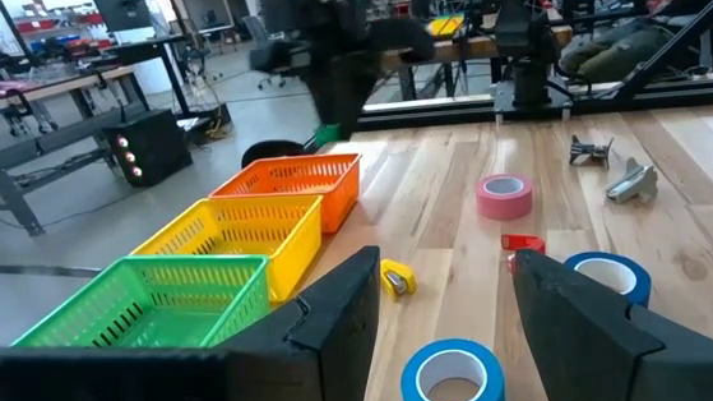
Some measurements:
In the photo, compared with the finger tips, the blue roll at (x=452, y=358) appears lower.
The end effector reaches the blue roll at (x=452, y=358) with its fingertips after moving 16 millimetres right, 128 millimetres down and 116 millimetres forward.
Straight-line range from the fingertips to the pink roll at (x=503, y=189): 369 millimetres.
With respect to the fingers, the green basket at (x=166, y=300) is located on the left.
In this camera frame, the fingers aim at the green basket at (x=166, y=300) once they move down.
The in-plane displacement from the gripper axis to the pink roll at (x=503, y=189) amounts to 92 millimetres right and 91 millimetres down.
